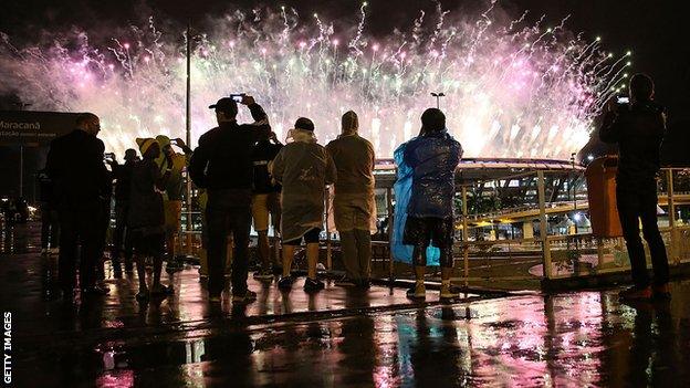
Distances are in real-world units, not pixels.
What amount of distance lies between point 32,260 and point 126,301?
693 cm

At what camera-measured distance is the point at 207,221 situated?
252 inches

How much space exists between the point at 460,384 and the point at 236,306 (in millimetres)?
3133

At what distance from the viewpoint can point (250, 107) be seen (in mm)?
7520

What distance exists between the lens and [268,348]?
14.5 ft

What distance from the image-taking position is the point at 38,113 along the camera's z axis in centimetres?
1953

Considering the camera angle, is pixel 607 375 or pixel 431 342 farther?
pixel 431 342

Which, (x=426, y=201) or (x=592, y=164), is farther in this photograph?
(x=592, y=164)

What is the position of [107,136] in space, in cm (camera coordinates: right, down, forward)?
(-1694, -411, 4916)

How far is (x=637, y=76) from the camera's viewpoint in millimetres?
6578

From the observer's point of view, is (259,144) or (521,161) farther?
(521,161)

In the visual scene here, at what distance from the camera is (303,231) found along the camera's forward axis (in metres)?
7.28

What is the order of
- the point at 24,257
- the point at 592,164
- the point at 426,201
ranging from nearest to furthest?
the point at 426,201 < the point at 592,164 < the point at 24,257

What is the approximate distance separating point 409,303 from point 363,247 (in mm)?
1486

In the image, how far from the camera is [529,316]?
549 centimetres

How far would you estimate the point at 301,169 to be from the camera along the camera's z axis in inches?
285

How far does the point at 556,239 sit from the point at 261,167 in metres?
3.59

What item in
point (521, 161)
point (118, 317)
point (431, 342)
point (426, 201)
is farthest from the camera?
point (521, 161)

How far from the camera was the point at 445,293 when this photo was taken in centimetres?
666

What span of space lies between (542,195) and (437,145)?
1.67 metres

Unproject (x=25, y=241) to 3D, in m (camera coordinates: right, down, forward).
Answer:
(-9.86, 1.47, 21.28)

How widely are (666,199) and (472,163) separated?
63610 millimetres

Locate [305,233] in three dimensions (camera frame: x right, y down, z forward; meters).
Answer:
(-0.42, 0.43, 7.36)
